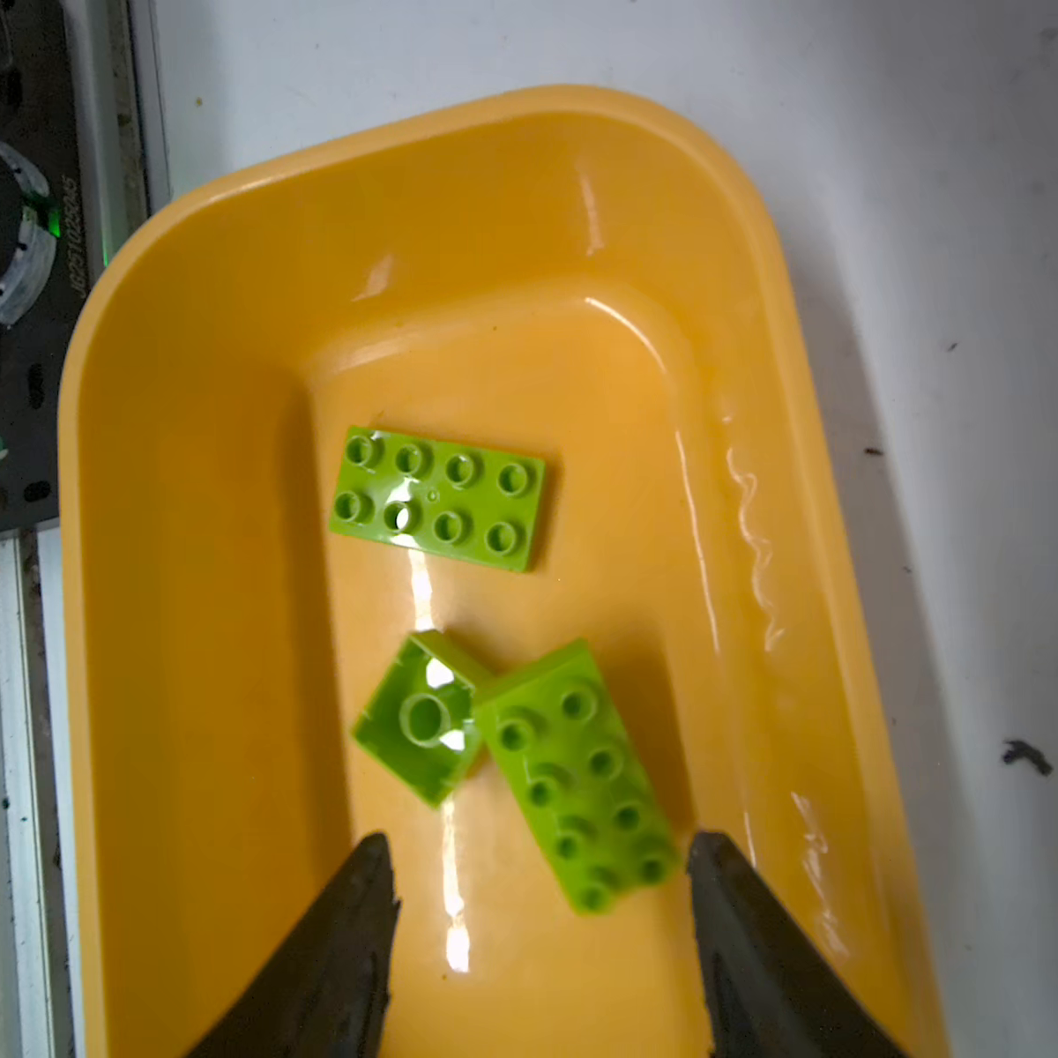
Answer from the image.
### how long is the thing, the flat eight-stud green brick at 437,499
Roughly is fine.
about 63 millimeters

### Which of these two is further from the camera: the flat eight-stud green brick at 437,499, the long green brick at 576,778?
the flat eight-stud green brick

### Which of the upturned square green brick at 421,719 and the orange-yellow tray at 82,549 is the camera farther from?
the upturned square green brick

